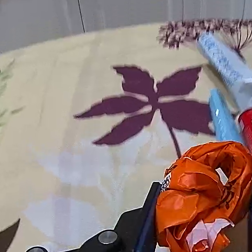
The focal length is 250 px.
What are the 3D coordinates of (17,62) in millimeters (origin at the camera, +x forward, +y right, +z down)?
(346, -168, -90)

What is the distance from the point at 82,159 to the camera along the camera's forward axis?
0.188m

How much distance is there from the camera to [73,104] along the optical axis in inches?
9.42

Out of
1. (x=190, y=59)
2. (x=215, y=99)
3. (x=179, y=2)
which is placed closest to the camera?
(x=215, y=99)

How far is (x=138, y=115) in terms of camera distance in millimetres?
209

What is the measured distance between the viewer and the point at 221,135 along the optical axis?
163mm

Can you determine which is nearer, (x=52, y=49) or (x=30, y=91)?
(x=30, y=91)

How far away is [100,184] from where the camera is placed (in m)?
0.169

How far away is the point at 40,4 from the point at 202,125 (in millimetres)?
997

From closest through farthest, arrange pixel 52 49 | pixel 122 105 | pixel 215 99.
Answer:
1. pixel 215 99
2. pixel 122 105
3. pixel 52 49

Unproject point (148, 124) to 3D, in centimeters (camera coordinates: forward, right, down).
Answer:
(20.0, 1.8, -0.1)

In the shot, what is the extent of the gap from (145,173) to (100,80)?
12.7 cm

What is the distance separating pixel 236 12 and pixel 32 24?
922 mm

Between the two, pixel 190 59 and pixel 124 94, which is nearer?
pixel 124 94

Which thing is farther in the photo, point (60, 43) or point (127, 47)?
point (60, 43)

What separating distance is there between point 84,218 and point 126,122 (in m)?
0.086

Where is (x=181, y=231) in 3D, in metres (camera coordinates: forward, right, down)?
(0.089, 0.019, 0.041)

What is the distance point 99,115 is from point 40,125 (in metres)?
0.060

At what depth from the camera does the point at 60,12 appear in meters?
0.970

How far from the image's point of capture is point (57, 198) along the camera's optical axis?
16.8cm

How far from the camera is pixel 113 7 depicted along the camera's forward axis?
3.206 feet

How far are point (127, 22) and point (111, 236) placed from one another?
41.75 inches

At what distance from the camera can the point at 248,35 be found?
28.0 cm
